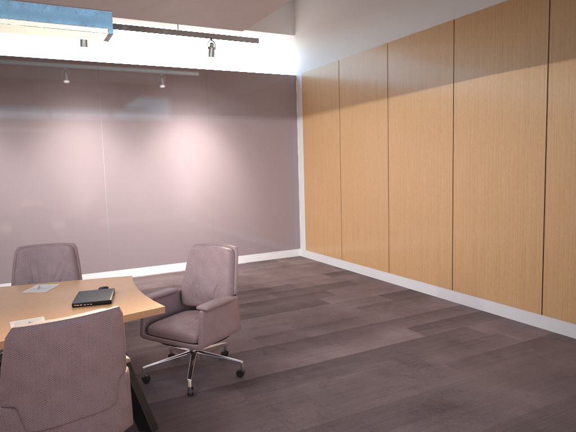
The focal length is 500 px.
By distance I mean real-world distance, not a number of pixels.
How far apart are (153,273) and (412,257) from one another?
379cm

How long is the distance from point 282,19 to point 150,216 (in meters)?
3.81

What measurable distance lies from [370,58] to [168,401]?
16.2ft

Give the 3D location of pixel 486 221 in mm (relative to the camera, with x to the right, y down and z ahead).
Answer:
(2013, 60, 5063)

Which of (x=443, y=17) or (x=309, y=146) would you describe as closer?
(x=443, y=17)

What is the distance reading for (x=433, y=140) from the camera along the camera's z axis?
222 inches

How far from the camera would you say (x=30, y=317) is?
2.82 meters

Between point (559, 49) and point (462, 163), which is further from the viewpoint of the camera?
point (462, 163)

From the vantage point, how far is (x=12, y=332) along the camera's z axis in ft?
6.57

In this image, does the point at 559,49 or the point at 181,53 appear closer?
the point at 559,49

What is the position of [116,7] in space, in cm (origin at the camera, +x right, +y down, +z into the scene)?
(-162, -198, 473)

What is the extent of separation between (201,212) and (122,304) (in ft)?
15.4

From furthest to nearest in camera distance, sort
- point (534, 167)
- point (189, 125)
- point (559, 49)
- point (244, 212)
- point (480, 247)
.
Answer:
point (244, 212), point (189, 125), point (480, 247), point (534, 167), point (559, 49)

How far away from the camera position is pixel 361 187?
6.89 m

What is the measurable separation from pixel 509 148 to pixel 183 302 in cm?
334

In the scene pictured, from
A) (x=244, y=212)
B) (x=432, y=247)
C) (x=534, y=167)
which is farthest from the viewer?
(x=244, y=212)

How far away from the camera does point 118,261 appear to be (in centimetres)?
717

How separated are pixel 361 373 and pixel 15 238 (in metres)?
5.07

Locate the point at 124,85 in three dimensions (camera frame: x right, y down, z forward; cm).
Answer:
(-231, -183, 702)

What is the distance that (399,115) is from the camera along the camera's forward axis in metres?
6.10

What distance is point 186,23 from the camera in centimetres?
531

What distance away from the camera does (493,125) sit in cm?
491

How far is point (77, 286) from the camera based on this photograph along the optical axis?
3.53 m
